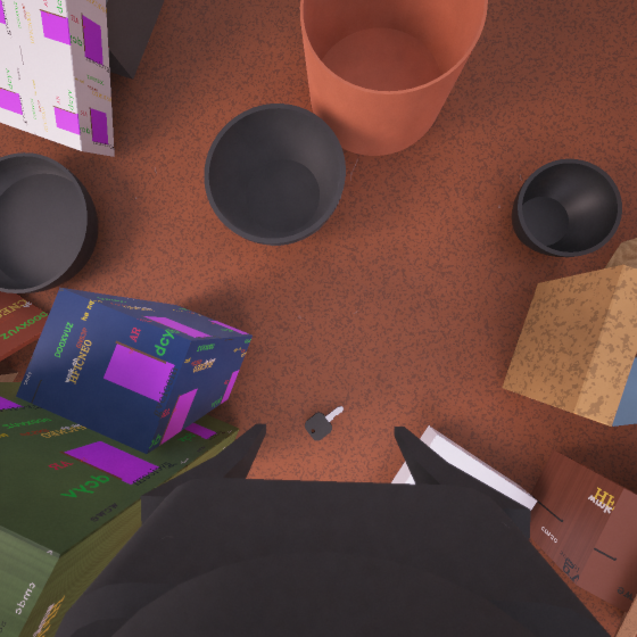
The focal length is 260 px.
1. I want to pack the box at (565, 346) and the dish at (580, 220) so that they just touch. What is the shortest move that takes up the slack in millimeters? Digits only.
17
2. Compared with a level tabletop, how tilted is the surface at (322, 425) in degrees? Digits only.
1
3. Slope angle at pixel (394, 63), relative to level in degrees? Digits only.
0
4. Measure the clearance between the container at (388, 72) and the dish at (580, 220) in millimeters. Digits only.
93
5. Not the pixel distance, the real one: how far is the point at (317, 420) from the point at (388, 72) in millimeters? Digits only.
334
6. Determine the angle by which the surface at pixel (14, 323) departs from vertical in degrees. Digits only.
50
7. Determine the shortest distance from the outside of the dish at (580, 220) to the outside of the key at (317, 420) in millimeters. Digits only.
209
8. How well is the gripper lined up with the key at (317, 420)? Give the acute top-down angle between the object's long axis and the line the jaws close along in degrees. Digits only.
39
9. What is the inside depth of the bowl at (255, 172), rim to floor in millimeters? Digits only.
36
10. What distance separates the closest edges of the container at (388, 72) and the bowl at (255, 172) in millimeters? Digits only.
14
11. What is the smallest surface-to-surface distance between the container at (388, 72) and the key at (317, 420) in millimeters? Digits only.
237
